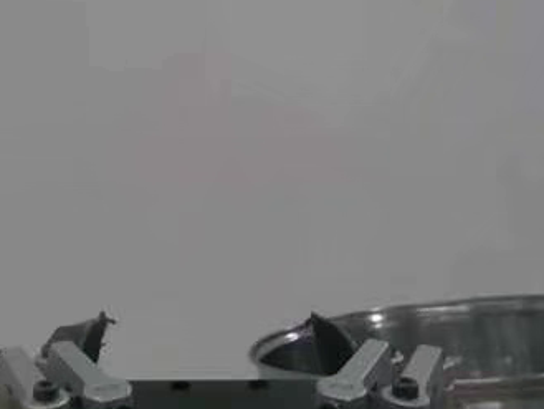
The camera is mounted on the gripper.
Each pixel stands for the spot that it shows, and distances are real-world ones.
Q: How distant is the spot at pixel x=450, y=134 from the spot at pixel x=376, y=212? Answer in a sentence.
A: The distance separating the spot at pixel x=376, y=212 and the spot at pixel x=450, y=134 is roughly 14.8cm.
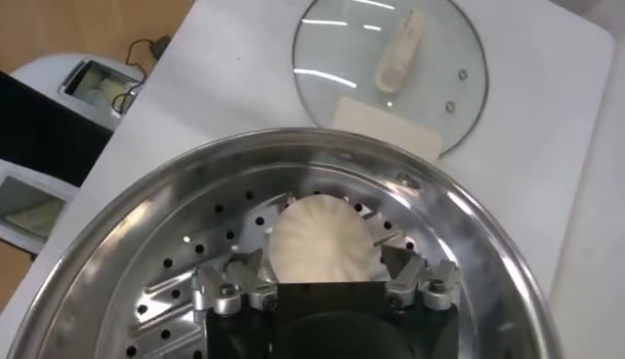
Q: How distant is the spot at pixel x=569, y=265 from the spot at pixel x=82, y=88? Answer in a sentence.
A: The distance separating the spot at pixel x=82, y=88 and the spot at pixel x=569, y=265 is roughly 124.3cm.
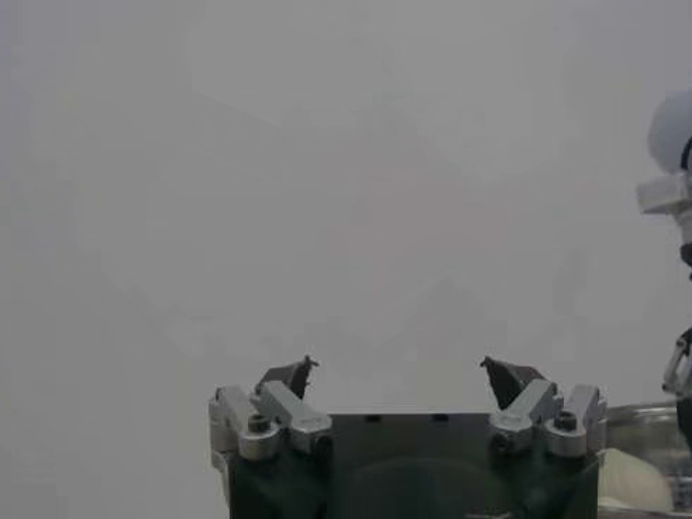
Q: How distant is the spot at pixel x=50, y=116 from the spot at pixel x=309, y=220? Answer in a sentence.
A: The distance separating the spot at pixel x=309, y=220 and the spot at pixel x=50, y=116 is roughly 34.7cm.
